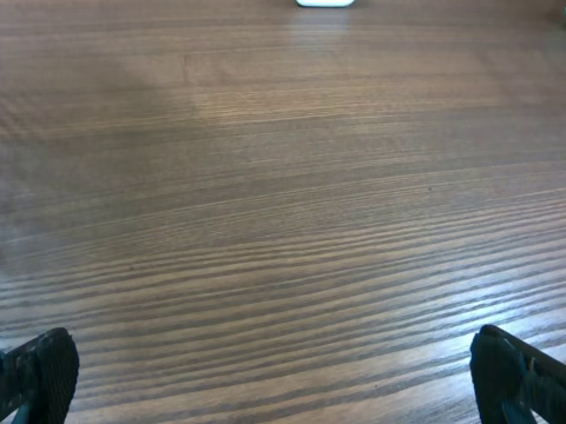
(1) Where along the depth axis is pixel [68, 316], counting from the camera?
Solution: Roughly 23.0 cm.
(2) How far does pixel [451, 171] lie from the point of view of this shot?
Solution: Pixel [451, 171] sits about 36.3 cm away.
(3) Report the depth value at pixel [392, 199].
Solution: Roughly 33.0 cm from the viewpoint.
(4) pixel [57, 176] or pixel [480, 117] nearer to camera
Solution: Going with pixel [57, 176].
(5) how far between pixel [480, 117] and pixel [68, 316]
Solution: Looks like 42.8 cm.
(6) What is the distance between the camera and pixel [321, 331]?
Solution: I'd say 25.6 cm.
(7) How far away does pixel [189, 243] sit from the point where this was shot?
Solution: 27.2 cm or so.
